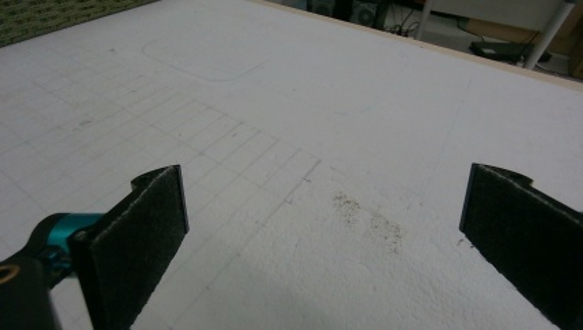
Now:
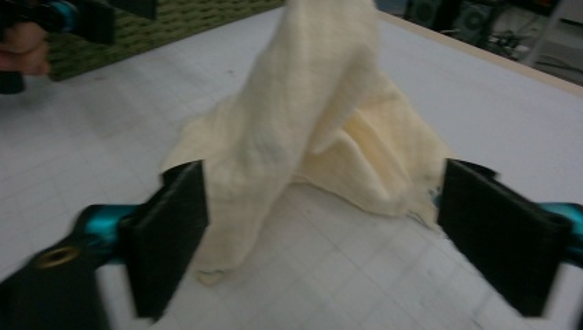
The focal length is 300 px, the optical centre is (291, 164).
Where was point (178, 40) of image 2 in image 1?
[57, 30]
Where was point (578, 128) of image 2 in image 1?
[397, 60]
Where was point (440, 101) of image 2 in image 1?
[298, 52]
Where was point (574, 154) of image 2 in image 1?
[392, 75]
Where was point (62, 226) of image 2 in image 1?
out of view
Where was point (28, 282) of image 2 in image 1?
on the gripper
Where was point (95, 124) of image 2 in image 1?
out of view
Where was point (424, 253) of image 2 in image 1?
[272, 147]
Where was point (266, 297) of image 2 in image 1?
hidden
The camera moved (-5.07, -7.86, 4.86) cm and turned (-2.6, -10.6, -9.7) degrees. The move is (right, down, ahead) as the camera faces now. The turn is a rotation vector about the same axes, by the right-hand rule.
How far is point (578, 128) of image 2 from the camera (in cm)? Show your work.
In image 1: (397, 60)
Lens distortion: small
With the camera's turn undone = (397, 60) rotated by (2.6, 10.6, 9.7) degrees = (487, 60)
Disparity in x = 487 - 578 = -91 px
Pixels from centre = 487 - 291 = 196 px
Depth = (focal length · move right - pixels from centre · move ahead) / disparity = (300 · (-5.07) - 196 · 4.86) / (-91) = (-1521 - 952.56) / (-91) = -2473.56 / (-91) = 27.2 cm
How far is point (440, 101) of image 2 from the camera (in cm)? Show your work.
In image 1: (298, 52)
Lens distortion: small
With the camera's turn undone = (298, 52) rotated by (2.6, 10.6, 9.7) degrees = (376, 41)
Disparity in x = 376 - 440 = -64 px
Pixels from centre = 376 - 291 = 85 px
Depth = (focal length · move right - pixels from centre · move ahead) / disparity = (300 · (-5.07) - 85 · 4.86) / (-64) = (-1521 - 413.1) / (-64) = -1934.1 / (-64) = 30.2 cm
